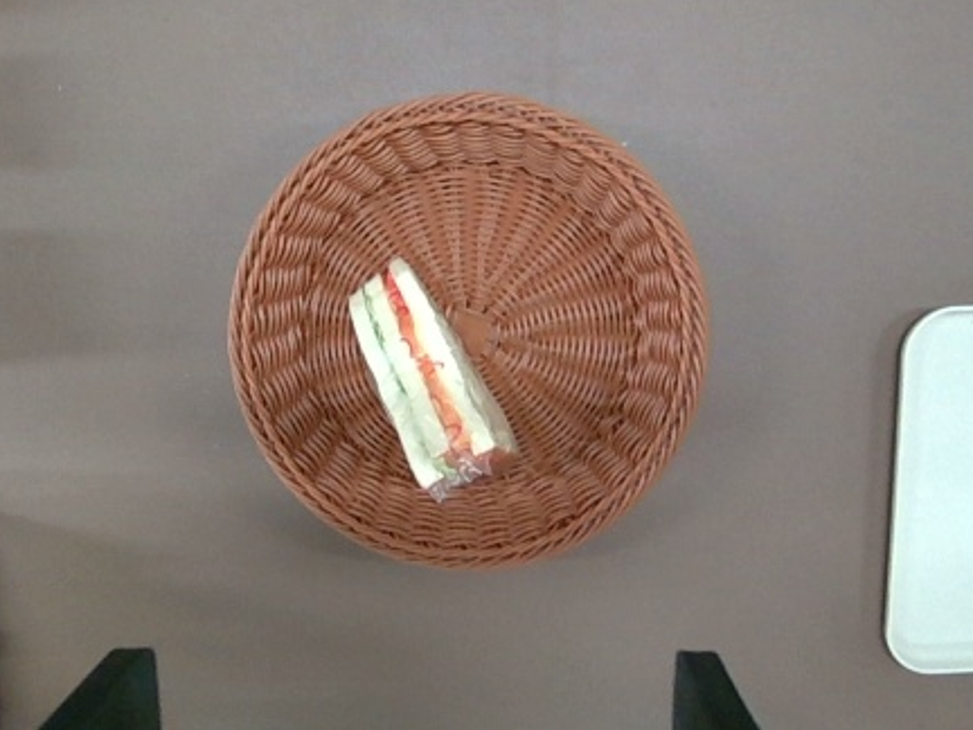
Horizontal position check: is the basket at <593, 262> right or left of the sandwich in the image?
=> right
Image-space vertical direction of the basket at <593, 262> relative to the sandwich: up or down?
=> up
